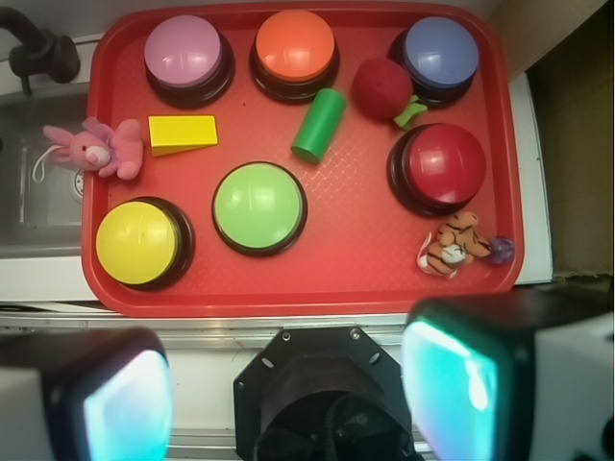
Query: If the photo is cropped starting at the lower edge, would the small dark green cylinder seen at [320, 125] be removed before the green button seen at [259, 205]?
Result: no
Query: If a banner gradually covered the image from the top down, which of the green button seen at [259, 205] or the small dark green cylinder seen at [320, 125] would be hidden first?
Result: the small dark green cylinder
